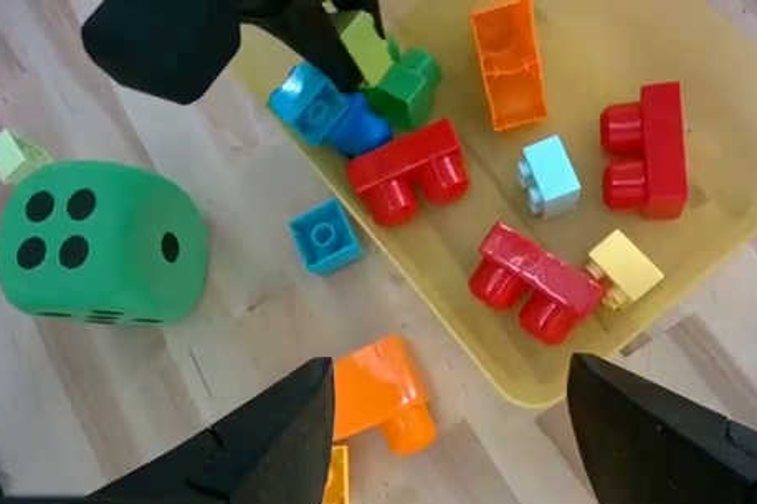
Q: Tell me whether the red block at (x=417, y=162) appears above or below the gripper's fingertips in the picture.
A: In the picture, the red block at (x=417, y=162) is above the gripper's fingertips.
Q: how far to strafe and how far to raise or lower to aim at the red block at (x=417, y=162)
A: Left: 1 centimetre; up: 2 centimetres.
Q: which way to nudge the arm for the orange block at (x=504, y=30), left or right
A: Right.
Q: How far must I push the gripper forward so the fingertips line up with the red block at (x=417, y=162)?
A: About 20 centimetres.
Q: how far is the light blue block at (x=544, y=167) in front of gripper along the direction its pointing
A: About 19 centimetres.
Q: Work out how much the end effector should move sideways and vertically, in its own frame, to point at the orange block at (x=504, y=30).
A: It's 4 centimetres to the right and 9 centimetres up.
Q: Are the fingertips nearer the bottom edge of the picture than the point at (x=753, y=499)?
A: No.
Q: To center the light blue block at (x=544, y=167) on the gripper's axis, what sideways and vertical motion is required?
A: Right: 6 centimetres; up: 2 centimetres.
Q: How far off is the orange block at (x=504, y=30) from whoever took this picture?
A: About 28 centimetres.
